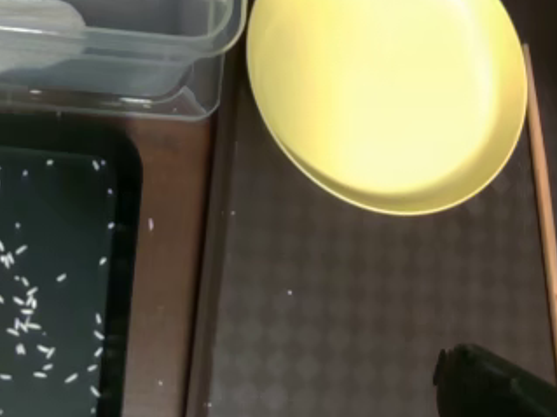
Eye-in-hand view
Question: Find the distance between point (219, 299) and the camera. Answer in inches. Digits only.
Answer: 12.7

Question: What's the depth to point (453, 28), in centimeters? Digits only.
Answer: 39.4

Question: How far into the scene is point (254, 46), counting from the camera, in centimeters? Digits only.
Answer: 33.4

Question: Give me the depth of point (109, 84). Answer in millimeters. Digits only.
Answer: 298

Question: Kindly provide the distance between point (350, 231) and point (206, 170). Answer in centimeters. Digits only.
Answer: 9.4

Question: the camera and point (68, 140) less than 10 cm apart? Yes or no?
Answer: no

